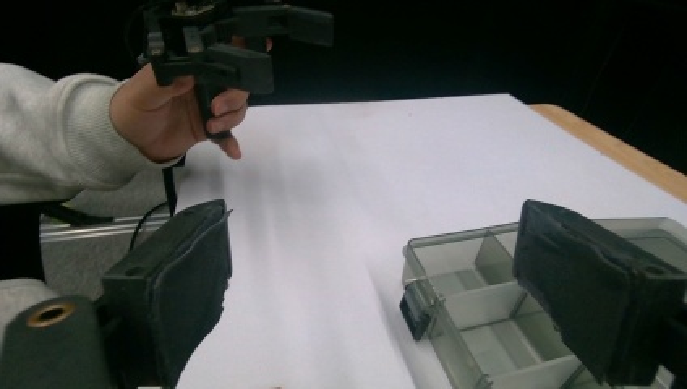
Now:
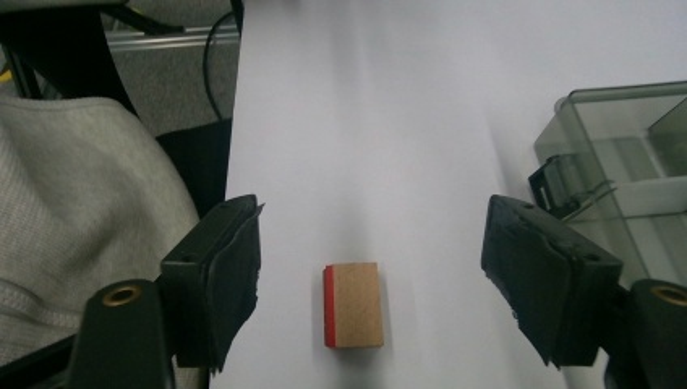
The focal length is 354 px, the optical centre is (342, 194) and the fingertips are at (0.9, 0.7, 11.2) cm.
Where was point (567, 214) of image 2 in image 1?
[425, 327]
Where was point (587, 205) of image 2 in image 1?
[435, 317]
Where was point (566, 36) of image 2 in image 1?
[414, 207]
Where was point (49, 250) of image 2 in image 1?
out of view
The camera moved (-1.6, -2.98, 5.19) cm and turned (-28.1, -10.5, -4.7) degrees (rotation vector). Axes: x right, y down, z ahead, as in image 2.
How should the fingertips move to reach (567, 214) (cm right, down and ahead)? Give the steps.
Match in image 1: (425, 327)
Lens distortion: small
With the camera's turn undone = (425, 327) rotated by (28.1, 10.5, 4.7) degrees = (486, 158)
Parallax in x = 486 - 567 = -81 px
Pixels from centre = 486 - 342 = 144 px
Depth = (focal length * move right - pixels from centre * move ahead) / parallax = (354 * (-1.6) - 144 * 5.19) / (-81) = (-566.4 - 747.36) / (-81) = -1313.76 / (-81) = 16.2 cm
Right of the camera = (x - centre x) * depth / focal length = (567 - 342) * 16.2 / 354 = 10.3 cm
Down from the camera = (y - centre y) * depth / focal length = (214 - 194) * 16.2 / 354 = 0.9 cm
Offset = (right, down, depth) - fingertips = (10.3, 0.9, 16.2) - (0.9, 0.7, 11.2) = (9.4, 0.2, 5.0) cm
If I closed now, would that point be between the fingertips? no
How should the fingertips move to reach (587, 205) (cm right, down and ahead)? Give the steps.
Match in image 1: (435, 317)
Lens distortion: small
With the camera's turn undone = (435, 317) rotated by (28.1, 10.5, 4.7) degrees = (499, 150)
Parallax in x = 499 - 587 = -88 px
Pixels from centre = 499 - 342 = 157 px
Depth = (focal length * move right - pixels from centre * move ahead) / parallax = (354 * (-1.6) - 157 * 5.19) / (-88) = (-566.4 - 814.83) / (-88) = -1381.23 / (-88) = 15.7 cm
Right of the camera = (x - centre x) * depth / focal length = (587 - 342) * 15.7 / 354 = 10.9 cm
Down from the camera = (y - centre y) * depth / focal length = (205 - 194) * 15.7 / 354 = 0.5 cm
Offset = (right, down, depth) - fingertips = (10.9, 0.5, 15.7) - (0.9, 0.7, 11.2) = (10.0, -0.2, 4.5) cm
If I closed now, would that point be between the fingertips? no
